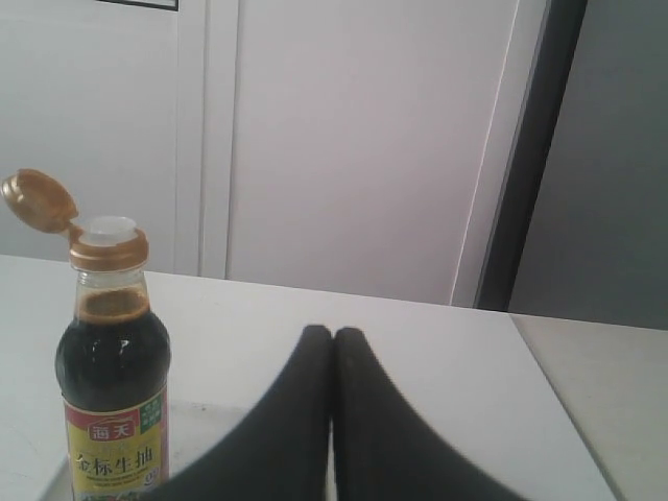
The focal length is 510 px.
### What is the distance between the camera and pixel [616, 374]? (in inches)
24.6 in

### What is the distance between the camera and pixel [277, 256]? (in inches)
47.7 in

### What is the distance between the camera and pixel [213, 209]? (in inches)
46.5 in

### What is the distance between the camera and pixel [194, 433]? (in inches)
18.6 in

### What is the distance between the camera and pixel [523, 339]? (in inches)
26.7 in

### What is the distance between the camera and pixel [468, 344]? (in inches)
25.8 in

